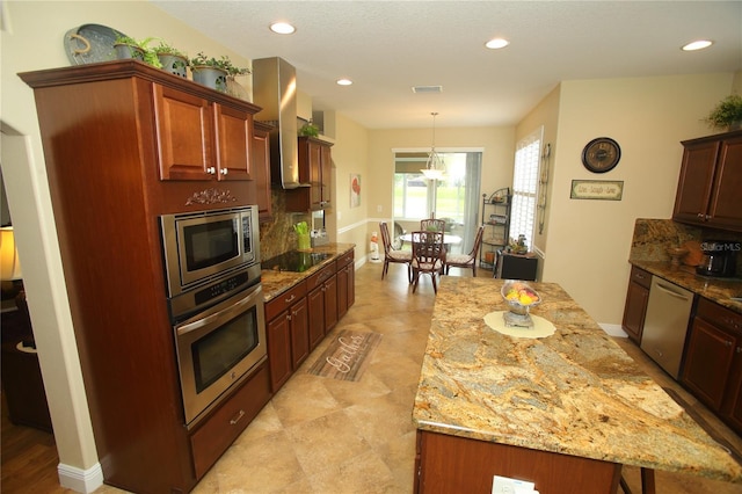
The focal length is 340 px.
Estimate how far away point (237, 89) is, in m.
2.230
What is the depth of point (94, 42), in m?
1.772
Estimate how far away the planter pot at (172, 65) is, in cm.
174.0
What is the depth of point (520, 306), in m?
1.922
